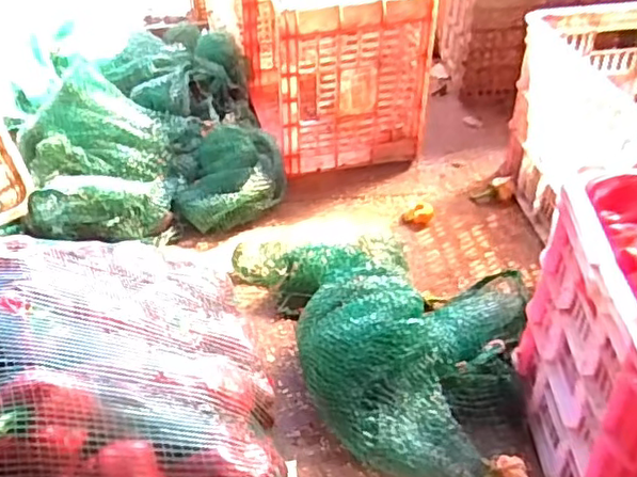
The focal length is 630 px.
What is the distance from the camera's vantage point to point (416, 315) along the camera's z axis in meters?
0.843

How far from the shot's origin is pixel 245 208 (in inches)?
47.41

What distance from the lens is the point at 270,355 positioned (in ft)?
3.008

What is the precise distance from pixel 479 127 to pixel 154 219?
83.0cm

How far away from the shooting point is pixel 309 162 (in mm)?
1369

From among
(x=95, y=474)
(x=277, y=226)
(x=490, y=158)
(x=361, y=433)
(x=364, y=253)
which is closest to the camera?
(x=95, y=474)

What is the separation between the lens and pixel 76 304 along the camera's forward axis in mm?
649

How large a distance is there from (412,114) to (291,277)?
1.741 feet

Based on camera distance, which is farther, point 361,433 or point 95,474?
point 361,433

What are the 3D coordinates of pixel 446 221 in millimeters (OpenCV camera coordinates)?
(227, -23, 1230)

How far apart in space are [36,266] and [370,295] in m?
0.415

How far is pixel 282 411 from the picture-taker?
0.829 metres

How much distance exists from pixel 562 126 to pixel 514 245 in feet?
0.672

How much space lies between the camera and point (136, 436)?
0.530 m

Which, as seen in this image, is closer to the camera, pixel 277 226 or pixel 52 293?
pixel 52 293

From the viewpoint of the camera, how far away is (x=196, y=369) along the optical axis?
628mm

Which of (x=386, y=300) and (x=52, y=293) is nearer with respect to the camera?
(x=52, y=293)

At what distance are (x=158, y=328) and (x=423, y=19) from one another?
33.88 inches

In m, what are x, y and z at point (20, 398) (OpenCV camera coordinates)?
(-0.265, 0.142, 0.520)

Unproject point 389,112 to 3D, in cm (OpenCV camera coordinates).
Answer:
(13.6, -25.0, 138.7)

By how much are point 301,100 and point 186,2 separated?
1467mm

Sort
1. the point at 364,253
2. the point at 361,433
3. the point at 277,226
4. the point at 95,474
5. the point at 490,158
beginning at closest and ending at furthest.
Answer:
the point at 95,474 → the point at 361,433 → the point at 364,253 → the point at 277,226 → the point at 490,158

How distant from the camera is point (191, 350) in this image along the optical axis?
661mm
